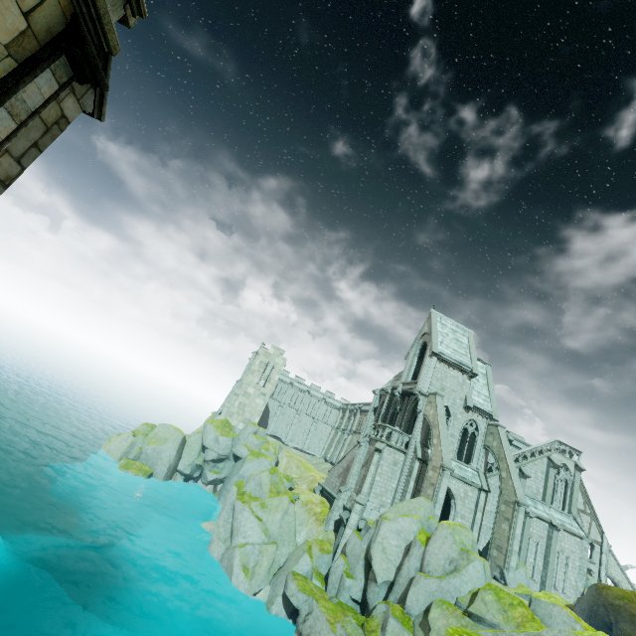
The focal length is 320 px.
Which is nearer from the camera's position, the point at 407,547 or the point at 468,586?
the point at 468,586

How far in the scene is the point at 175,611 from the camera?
64.1 ft

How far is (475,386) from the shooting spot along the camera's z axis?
108 feet

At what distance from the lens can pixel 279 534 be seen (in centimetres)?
2567

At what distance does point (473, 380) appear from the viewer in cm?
3325

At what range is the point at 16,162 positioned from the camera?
17.3 ft

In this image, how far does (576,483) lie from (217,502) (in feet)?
130

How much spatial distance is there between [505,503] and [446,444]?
269 inches

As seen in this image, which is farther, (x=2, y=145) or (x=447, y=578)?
(x=447, y=578)

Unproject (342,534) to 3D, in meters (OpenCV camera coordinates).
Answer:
(2.00, 17.79, 26.17)

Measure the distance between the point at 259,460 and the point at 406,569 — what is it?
25.9 m

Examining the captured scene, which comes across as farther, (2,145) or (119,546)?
(119,546)

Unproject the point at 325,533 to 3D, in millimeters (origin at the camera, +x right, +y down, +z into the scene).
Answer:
(643, 18574, 27453)

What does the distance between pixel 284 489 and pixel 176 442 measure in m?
17.4

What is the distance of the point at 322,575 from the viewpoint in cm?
2325

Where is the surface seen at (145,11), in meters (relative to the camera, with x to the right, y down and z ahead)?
(-3.29, -5.84, 6.06)

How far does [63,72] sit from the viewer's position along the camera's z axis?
5160mm

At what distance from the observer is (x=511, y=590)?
21.9m

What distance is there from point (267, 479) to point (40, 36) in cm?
2999

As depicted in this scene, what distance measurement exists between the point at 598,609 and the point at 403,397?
18828mm

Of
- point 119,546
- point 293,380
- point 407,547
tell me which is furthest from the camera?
point 293,380

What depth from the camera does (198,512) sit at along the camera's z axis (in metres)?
35.8

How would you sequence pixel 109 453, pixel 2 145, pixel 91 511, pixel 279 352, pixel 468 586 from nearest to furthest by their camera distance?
pixel 2 145 < pixel 468 586 < pixel 91 511 < pixel 109 453 < pixel 279 352
